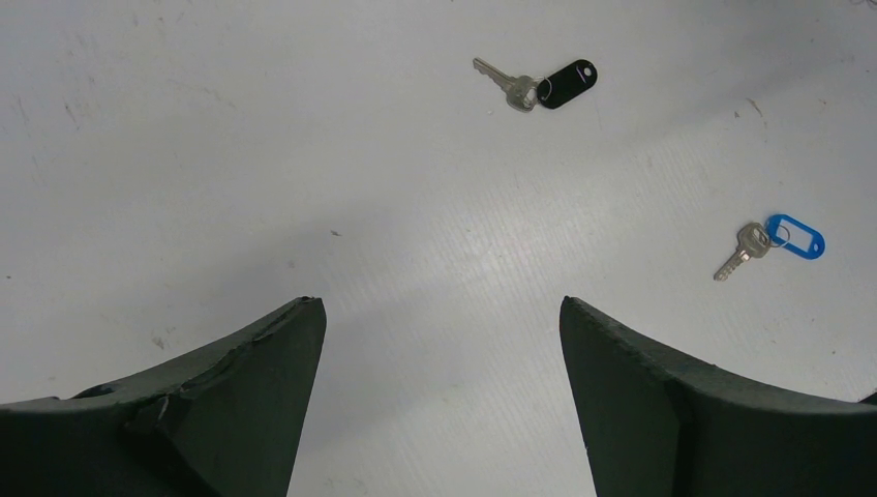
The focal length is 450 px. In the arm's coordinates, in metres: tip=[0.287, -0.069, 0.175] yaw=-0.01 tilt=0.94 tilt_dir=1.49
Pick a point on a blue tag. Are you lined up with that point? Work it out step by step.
Blue tag: pixel (795, 237)
Going straight down, the gripper lands at: (420, 293)
Gap right in the image ≈ 0.280 m
Gap up in the image ≈ 0.043 m
Image right, in the arm's axes = (cos(yaw), sin(yaw)) = (cos(-0.01), sin(-0.01)) = (1.000, -0.010)
Image up, in the arm's axes = (-sin(yaw), cos(yaw)) = (0.010, 1.000)
Move = gap right × image right + gap up × image up = 0.280 × (1.000, -0.010) + 0.043 × (0.010, 1.000) = (0.280, 0.040) m
Goal = tip + move = (0.287, -0.069) + (0.280, 0.040) = (0.567, -0.029) m
Distance to move = √(0.280² + 0.040²) = 0.283 m
Lined up (within 0.02 m)? 0.283 ≥ 0.02, so no
